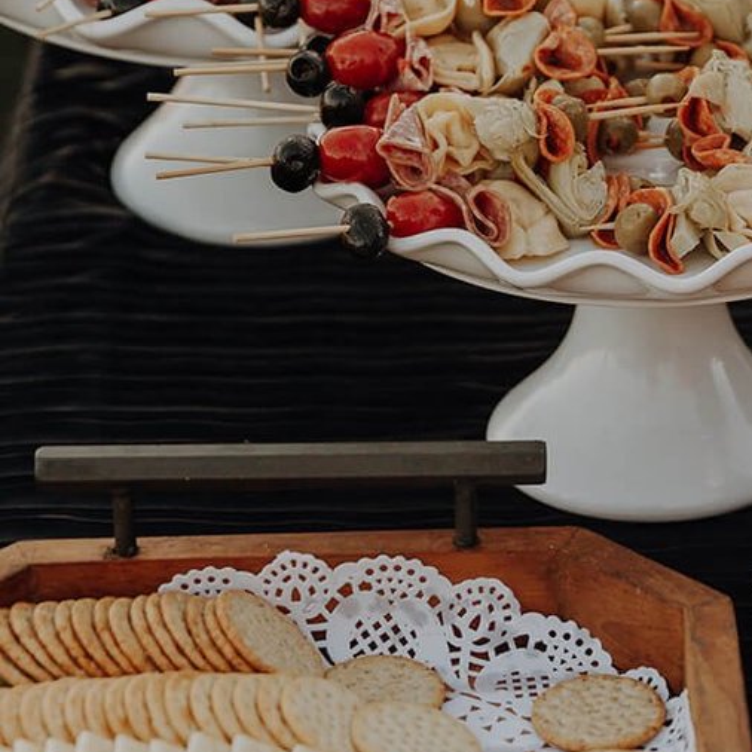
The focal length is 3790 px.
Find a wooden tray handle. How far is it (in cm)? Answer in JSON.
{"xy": [295, 470], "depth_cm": 143.4}
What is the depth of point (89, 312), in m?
1.786
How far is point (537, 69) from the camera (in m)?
1.569
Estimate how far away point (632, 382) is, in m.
1.616
